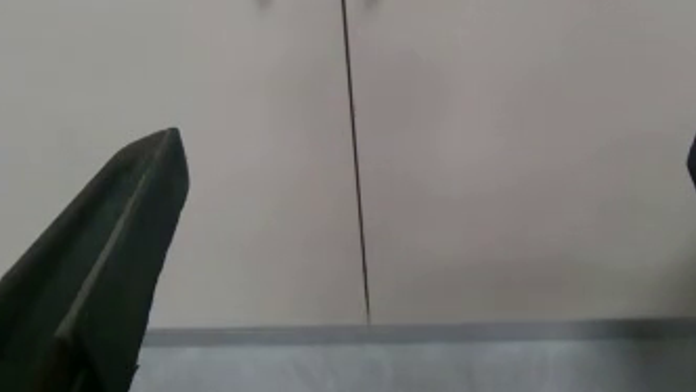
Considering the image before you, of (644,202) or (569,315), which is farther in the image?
(569,315)

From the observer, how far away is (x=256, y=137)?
61.5 centimetres

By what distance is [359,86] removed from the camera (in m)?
0.57

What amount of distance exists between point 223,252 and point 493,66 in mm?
347

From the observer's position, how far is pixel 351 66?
1.836 feet

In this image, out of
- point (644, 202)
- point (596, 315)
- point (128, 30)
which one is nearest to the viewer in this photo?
point (128, 30)

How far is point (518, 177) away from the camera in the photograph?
0.65 meters

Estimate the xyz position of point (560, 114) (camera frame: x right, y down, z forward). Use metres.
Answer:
(0.190, -0.072, 0.589)

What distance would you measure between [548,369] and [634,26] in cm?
51.5

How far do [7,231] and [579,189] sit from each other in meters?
0.57

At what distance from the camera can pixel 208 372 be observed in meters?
0.92

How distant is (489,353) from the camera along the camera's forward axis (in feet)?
2.98

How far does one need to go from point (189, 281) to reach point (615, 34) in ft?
1.65

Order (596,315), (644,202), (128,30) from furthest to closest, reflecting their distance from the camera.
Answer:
(596,315), (644,202), (128,30)

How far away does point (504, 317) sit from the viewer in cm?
81.2

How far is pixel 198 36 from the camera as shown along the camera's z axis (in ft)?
1.78

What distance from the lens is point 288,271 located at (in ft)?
2.46

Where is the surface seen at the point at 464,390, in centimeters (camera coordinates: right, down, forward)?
(15.3, 25.2, 87.4)

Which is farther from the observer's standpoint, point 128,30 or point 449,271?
point 449,271

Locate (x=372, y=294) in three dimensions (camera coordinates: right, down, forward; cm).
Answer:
(3.0, 11.3, 78.0)

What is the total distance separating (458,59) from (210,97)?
0.21 m

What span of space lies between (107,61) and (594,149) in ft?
1.42

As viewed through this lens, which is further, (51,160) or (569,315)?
(569,315)
